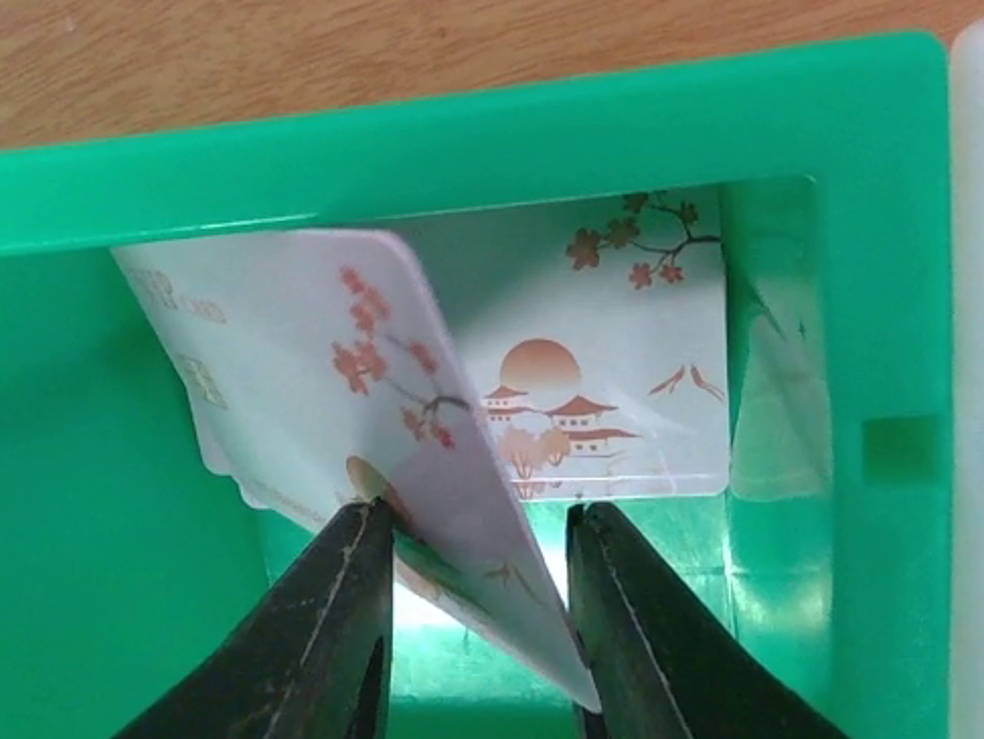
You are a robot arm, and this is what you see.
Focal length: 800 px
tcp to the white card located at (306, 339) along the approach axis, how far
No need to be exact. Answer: Looks like 1 centimeter.
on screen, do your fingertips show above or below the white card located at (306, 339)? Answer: The fingertips appear below the white card located at (306, 339) in the photo.
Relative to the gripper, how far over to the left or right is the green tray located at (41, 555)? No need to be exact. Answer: About 6 centimeters to the left.
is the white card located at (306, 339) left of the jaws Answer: yes
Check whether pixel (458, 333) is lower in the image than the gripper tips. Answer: No.
